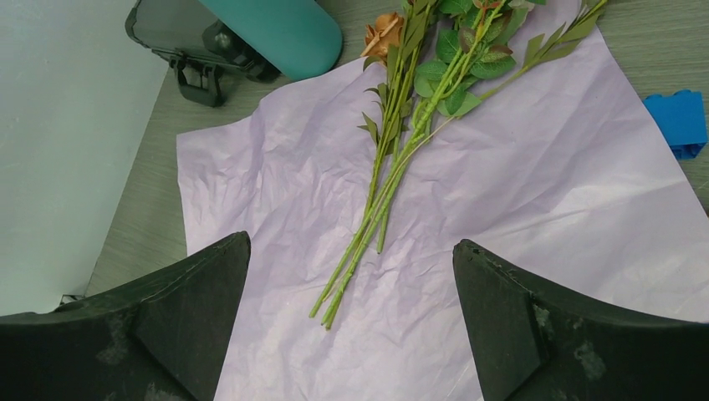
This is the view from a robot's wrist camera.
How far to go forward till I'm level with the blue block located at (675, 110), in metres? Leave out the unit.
0.129
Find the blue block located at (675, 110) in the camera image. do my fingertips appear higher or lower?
lower
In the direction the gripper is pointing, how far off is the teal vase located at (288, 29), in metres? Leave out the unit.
0.338
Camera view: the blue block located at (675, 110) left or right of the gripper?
right
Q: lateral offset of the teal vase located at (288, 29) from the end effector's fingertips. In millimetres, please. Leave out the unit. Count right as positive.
-77
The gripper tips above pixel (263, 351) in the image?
yes
